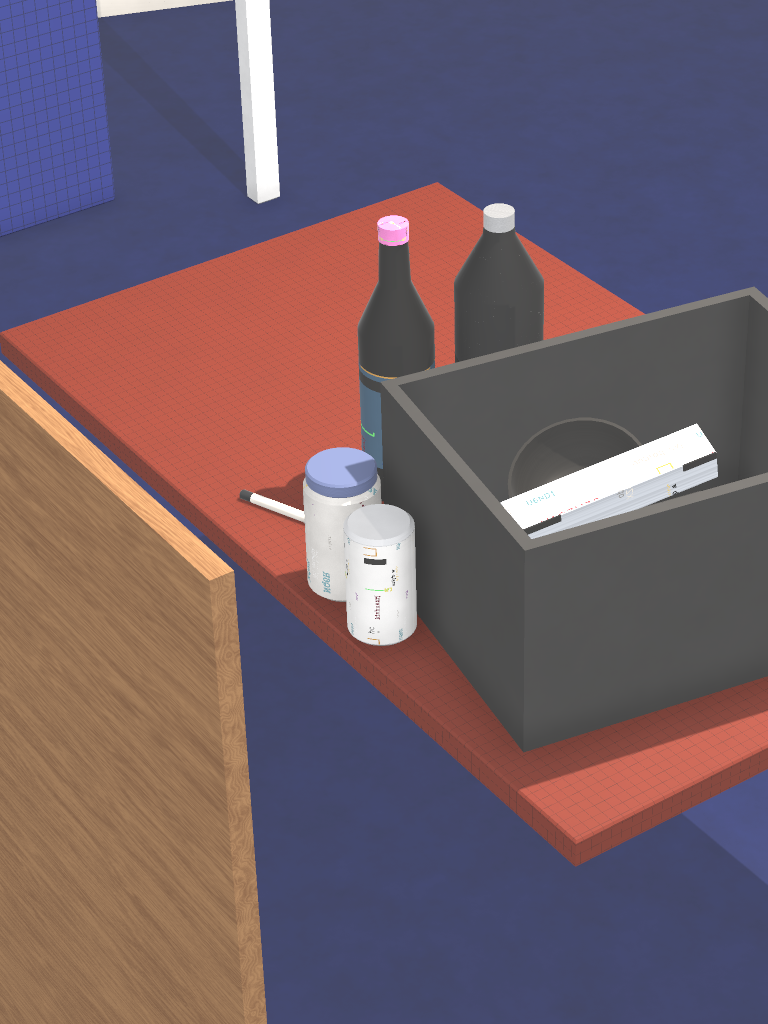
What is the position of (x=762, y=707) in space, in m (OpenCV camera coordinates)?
(0.342, 0.177, 2.312)

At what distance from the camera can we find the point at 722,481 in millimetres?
2601

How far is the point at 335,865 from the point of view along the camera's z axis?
10.009ft

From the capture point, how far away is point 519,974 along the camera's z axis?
2.894 m

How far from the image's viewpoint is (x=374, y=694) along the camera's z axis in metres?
3.317

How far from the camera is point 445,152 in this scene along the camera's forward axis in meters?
4.591

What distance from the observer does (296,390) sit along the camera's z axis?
9.118 feet

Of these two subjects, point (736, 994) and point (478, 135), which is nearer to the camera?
point (736, 994)

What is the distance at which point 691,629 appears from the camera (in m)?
2.275

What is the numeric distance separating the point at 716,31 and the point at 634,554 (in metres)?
2.989

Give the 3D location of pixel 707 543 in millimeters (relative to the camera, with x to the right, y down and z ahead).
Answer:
(282, 27, 2228)

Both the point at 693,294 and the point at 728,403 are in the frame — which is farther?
the point at 693,294

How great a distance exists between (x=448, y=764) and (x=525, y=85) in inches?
77.64

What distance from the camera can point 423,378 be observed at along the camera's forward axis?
93.47 inches

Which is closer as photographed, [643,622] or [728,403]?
[643,622]

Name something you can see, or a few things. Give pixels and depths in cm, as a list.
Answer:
- can (380,574): 234.9 cm

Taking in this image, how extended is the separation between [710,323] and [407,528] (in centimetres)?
38.2

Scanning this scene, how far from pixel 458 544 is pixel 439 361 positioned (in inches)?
22.38
